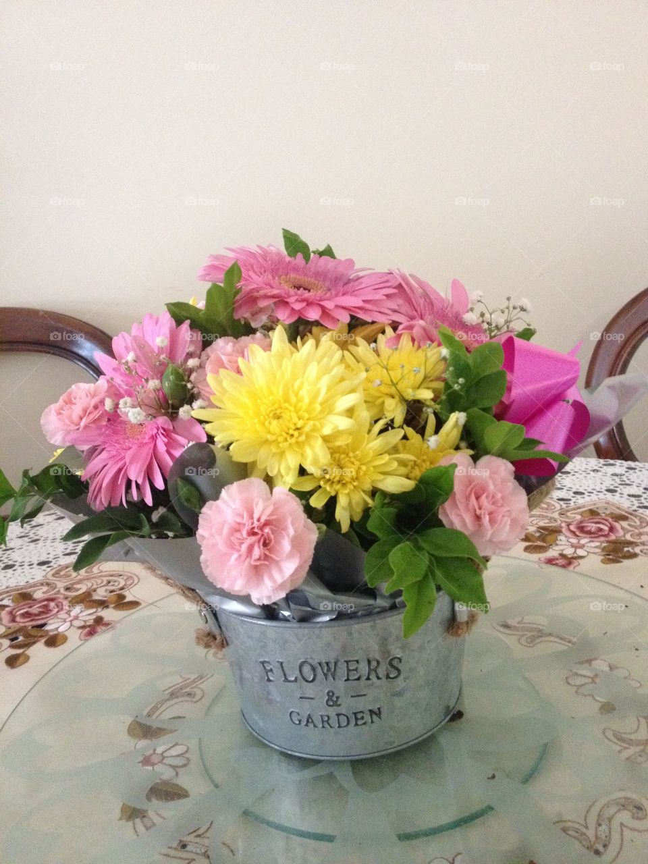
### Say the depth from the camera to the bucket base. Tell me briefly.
It's 25.3 inches away.

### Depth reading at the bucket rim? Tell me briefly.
It's roughly 23.3 inches from the lens.

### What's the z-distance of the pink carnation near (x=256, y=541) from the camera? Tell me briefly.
The pink carnation near (x=256, y=541) sits about 20.5 inches away.

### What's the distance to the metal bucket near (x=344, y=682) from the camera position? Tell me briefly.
That's 24.2 inches.

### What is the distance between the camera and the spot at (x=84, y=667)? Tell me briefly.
Around 30.8 inches.

